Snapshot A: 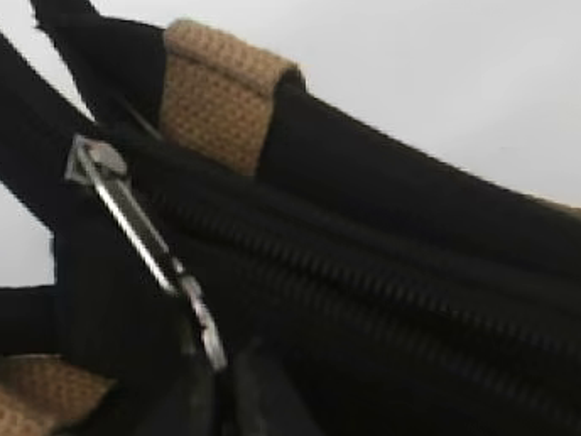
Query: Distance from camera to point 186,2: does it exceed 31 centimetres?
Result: Yes.
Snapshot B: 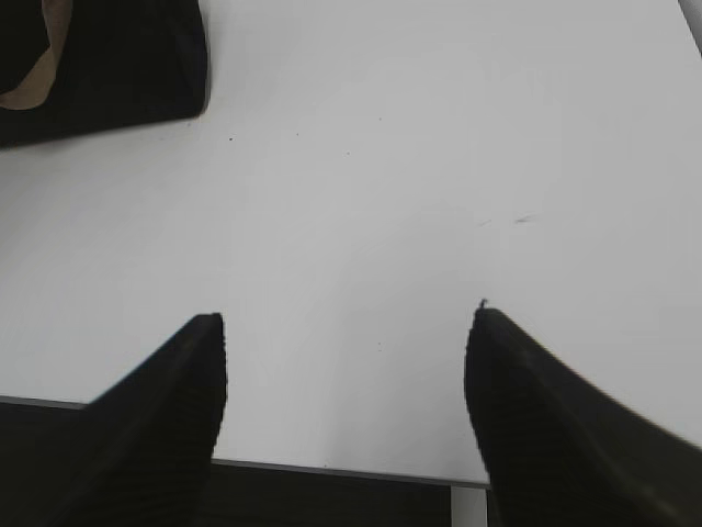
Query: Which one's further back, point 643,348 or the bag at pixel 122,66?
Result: bag at pixel 122,66
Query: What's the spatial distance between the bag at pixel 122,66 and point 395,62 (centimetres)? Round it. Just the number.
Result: 21
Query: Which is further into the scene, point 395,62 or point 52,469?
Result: point 395,62
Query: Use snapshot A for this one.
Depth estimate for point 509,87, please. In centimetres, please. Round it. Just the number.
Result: 38
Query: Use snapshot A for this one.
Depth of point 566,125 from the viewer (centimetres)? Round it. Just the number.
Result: 36
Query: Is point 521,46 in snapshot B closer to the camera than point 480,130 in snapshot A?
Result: No.
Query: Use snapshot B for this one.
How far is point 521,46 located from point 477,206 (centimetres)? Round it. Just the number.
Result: 17
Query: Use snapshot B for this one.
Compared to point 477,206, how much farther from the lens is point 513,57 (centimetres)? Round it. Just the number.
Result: 8
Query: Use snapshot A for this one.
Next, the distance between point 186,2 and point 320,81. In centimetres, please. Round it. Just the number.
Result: 10
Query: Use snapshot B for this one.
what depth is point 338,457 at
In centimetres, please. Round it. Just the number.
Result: 30
